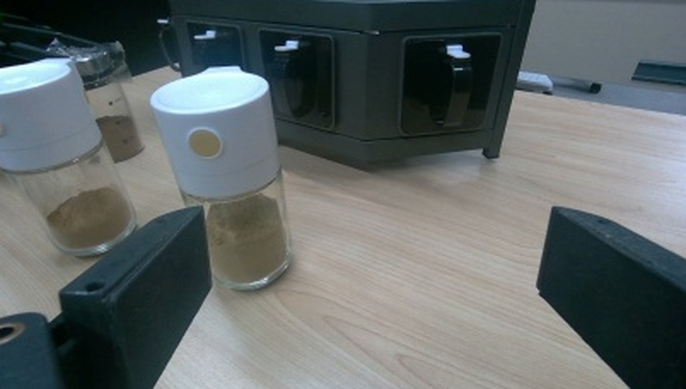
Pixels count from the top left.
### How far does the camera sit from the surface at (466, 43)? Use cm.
Approximately 29.8 centimetres

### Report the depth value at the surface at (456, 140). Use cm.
Approximately 34.9 centimetres

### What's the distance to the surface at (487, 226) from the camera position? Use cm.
Approximately 29.8 centimetres

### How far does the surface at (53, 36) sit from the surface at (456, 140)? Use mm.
Approximately 415 millimetres

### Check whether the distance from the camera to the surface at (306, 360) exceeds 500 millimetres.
No

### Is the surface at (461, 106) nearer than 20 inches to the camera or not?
Yes

